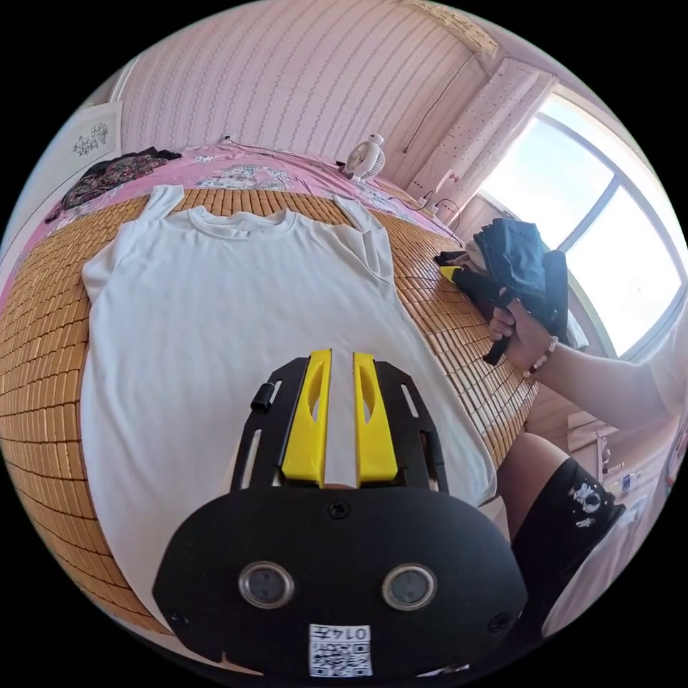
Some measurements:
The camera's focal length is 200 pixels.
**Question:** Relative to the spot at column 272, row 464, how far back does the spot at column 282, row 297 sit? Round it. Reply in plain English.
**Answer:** Around 7 inches deeper.

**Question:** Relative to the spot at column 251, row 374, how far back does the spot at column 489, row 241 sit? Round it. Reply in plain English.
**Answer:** Around 9 inches deeper.

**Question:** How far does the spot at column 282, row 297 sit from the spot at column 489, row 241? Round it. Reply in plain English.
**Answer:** Around 21 inches.

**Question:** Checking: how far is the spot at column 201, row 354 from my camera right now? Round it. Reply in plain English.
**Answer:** 7 inches.

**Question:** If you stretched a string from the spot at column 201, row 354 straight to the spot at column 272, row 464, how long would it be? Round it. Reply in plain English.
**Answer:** Close to 6 inches.

